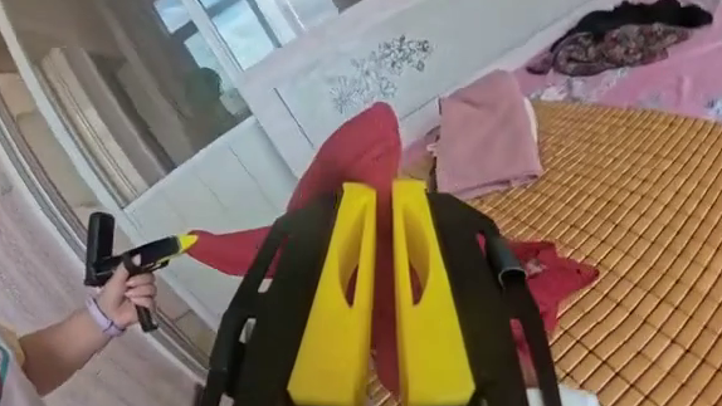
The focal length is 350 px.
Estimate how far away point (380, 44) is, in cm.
116.6
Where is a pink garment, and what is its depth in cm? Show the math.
Position in the image: (486, 137)
Endpoints: (437, 146), (533, 121)
Size in the image = sqrt((533 - 437)**2 + (146 - 121)**2) = 99 px
Actual size ~ 23.8 cm
Distance = focal length * actual size / size in the image = 350 * 23.8 / 99 = 84.1 cm
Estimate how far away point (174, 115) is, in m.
1.24
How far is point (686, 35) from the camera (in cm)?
81.9
